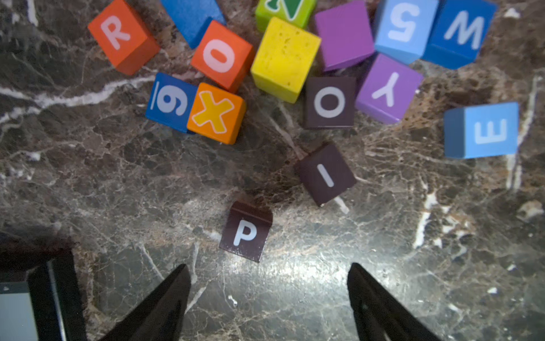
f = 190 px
### In the left-right direction, how far is the orange cube @ <224, 53> from the fingers in cm? Number only. Positive means right.
-2.7

### The blue block @ <481, 128> — how much sideways and how much up or down to line up in cm? Number only. Count right and down as positive.
[12.8, -5.5]

### how much further forward from the fingertips to the blue block @ <481, 128>
Answer in cm. Number only.
4.9

